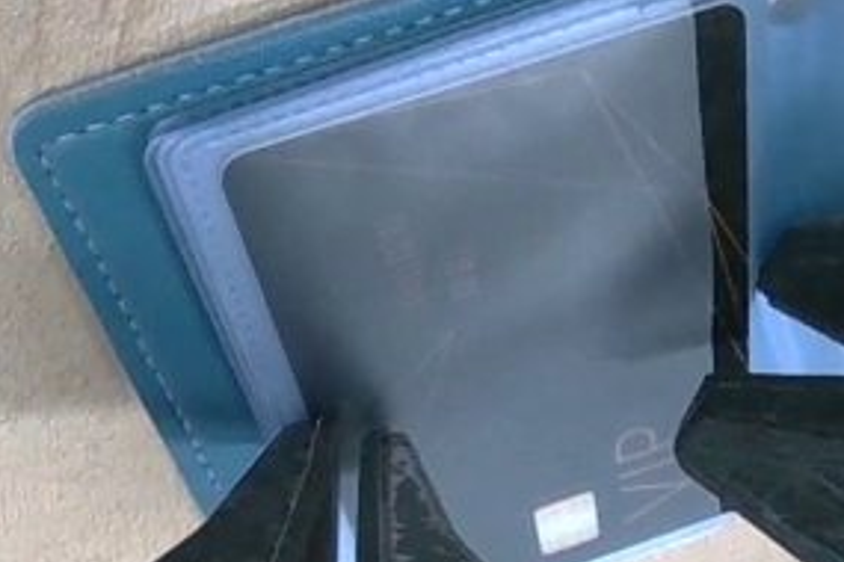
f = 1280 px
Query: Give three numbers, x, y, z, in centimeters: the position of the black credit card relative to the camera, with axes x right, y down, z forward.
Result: [0.9, -0.1, 14.1]
